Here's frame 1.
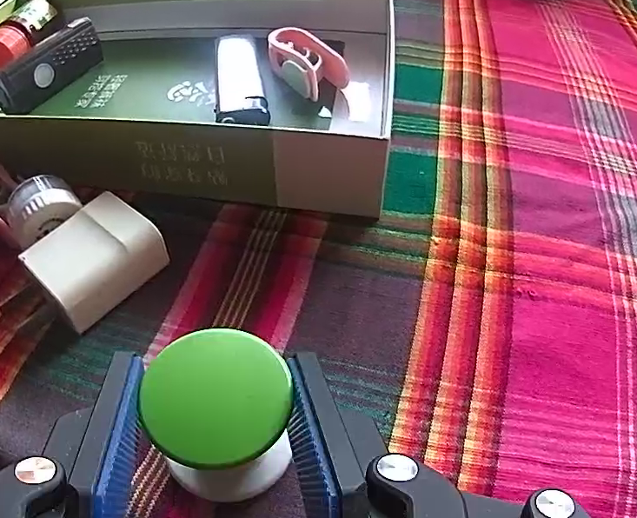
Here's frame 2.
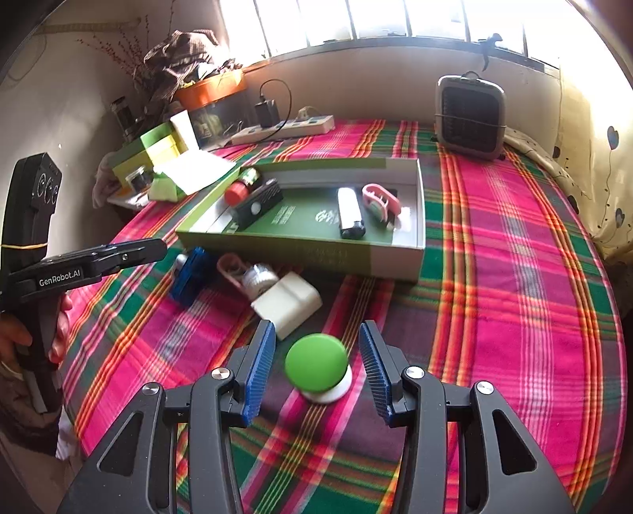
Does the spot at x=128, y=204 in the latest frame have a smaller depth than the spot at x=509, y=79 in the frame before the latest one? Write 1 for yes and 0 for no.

0

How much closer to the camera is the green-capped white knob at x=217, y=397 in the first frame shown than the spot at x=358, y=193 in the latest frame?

16.1 cm

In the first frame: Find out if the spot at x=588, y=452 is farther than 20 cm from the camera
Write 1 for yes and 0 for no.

0

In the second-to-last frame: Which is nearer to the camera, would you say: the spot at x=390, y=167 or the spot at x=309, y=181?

the spot at x=309, y=181

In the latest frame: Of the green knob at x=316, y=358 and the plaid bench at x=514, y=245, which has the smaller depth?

the green knob

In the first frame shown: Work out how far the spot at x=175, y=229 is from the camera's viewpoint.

18.8 cm

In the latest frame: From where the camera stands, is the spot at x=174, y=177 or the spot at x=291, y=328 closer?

the spot at x=291, y=328

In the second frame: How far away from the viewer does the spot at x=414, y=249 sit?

15.3 cm

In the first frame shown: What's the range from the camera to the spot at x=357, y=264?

17.9 cm

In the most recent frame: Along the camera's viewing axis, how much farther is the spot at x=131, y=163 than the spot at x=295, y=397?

39.4 cm

